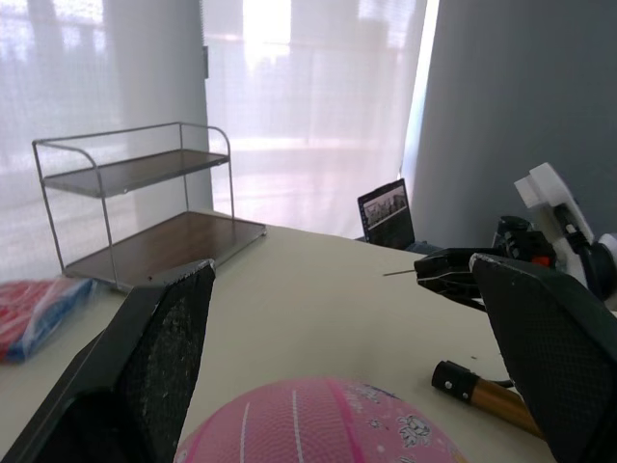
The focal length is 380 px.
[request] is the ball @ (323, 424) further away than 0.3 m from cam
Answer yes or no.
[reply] No.
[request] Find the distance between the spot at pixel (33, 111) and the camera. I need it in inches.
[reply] 24.8
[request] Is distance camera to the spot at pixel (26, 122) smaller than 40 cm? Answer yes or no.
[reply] No.
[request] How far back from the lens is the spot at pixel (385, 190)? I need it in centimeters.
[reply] 112.3
